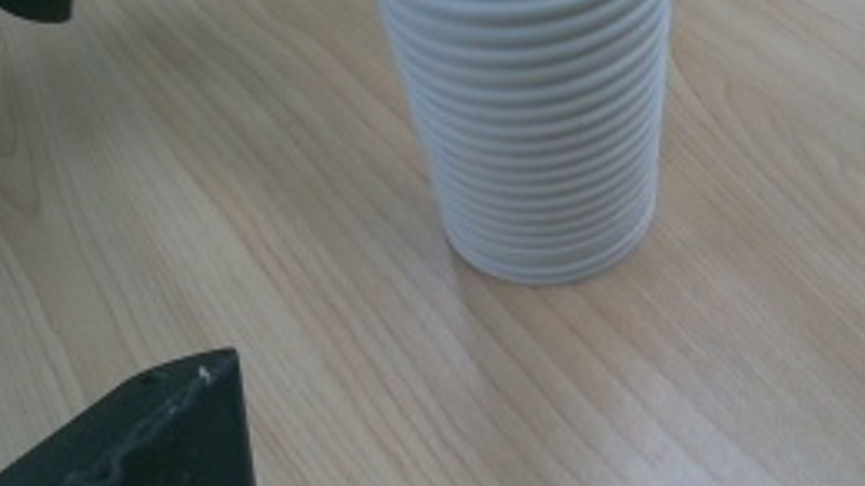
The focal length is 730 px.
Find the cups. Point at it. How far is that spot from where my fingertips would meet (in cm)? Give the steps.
Where the fingertips would meet: at (594, 371), depth ~ 11.2 cm
Cups: at (533, 94), depth ~ 16.7 cm
Ahead = object depth - fingertip depth = 16.7 - 11.2 = 5.5 cm
Right of the fingertips ~ -1.0 cm
Down from the fingertips ~ -6.1 cm
Distance = sqrt(ahead**2 + right**2 + down**2) = sqrt(5.5**2 + (-1.0)**2 + (-6.1)**2) = 8.3 cm
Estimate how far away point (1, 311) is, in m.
0.25
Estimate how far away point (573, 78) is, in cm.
16.6
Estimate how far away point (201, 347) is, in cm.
23.0
